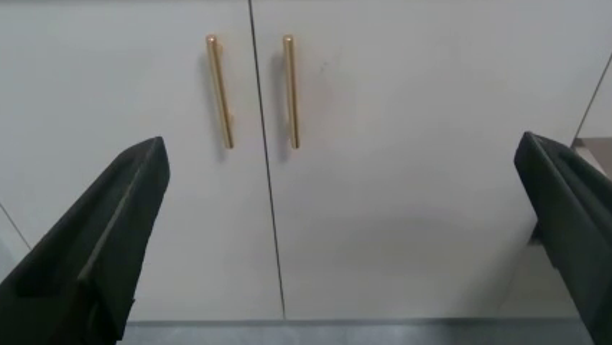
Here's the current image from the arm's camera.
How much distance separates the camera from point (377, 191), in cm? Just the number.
64.7

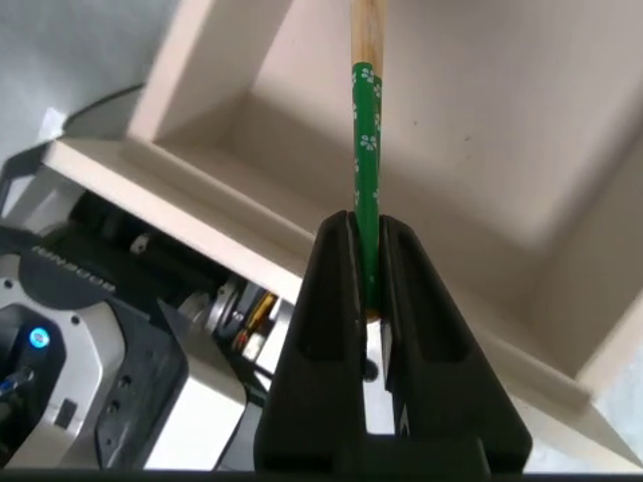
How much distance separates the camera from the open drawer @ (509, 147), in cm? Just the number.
39.2

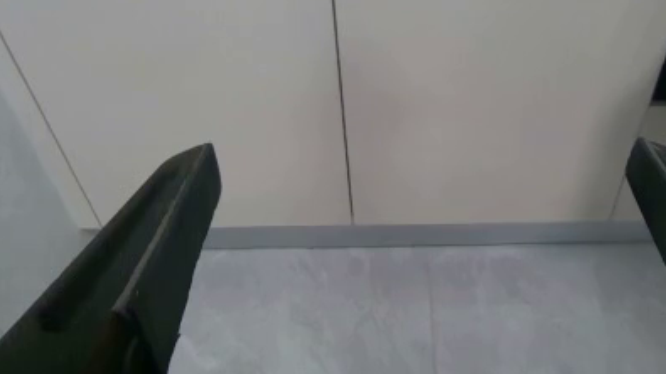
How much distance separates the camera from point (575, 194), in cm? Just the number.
78.1

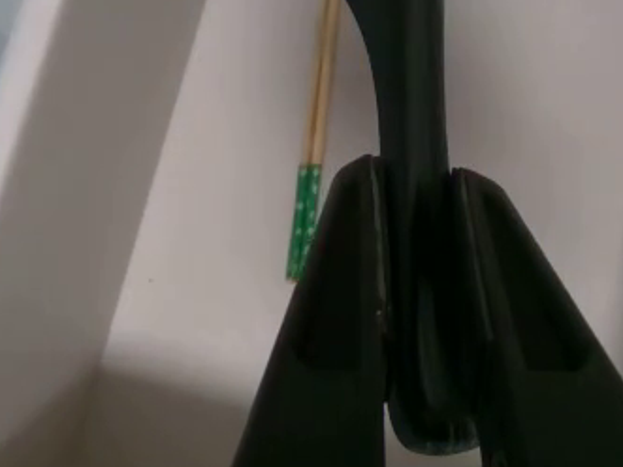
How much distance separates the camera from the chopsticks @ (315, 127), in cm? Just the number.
39.4

